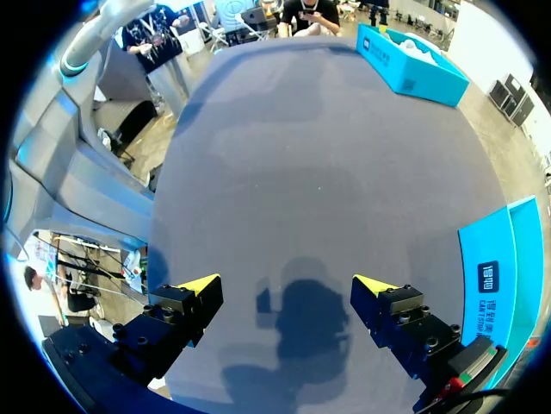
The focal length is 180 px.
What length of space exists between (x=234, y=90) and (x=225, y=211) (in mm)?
384

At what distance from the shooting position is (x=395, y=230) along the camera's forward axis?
26.4 cm

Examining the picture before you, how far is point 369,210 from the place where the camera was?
280mm

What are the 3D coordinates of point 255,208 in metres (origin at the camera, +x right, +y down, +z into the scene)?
(-0.054, -0.007, 0.303)

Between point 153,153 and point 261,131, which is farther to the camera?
point 153,153

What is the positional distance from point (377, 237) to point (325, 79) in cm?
44.4

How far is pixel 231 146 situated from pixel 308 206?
0.211 m

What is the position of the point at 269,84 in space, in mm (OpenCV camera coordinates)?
(-53, -365, 423)

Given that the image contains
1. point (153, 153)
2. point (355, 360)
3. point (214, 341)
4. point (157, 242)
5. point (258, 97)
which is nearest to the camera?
point (355, 360)

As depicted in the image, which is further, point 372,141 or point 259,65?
point 259,65

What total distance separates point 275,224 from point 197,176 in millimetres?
200

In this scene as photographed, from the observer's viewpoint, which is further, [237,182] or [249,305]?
[237,182]

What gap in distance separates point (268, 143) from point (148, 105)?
2.616m

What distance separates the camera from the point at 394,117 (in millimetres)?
344

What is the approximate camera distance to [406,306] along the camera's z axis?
6.1cm

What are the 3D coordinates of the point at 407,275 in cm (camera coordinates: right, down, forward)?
(19.8, 10.4, 23.7)

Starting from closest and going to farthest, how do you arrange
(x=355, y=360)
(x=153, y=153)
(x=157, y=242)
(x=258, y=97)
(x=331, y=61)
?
(x=355, y=360), (x=157, y=242), (x=258, y=97), (x=331, y=61), (x=153, y=153)

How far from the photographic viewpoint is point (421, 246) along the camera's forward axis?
0.817 feet

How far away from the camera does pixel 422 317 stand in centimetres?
5.1

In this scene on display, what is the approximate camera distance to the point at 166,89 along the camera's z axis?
0.979 m

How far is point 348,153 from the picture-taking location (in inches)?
12.56

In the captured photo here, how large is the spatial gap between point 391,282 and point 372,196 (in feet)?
0.488

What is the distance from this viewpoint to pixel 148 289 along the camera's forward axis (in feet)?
0.889
